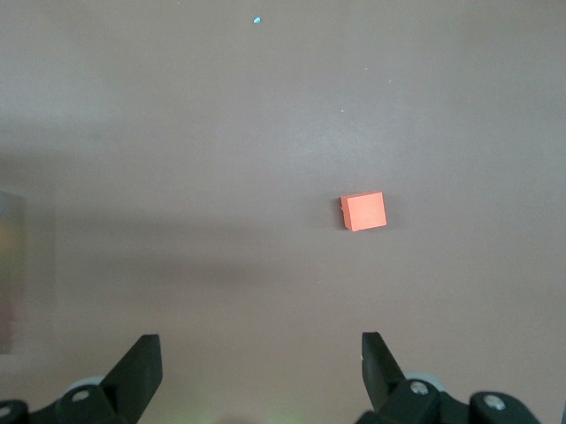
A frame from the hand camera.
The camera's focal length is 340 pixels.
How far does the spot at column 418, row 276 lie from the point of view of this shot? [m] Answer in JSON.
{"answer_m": 0.671}
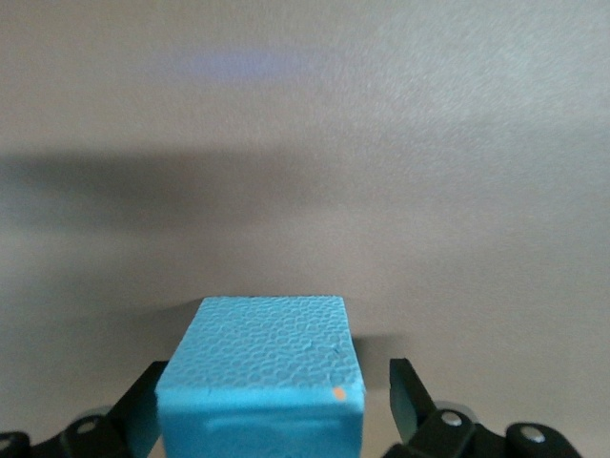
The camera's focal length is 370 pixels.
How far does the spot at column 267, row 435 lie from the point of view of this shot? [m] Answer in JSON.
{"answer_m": 0.105}
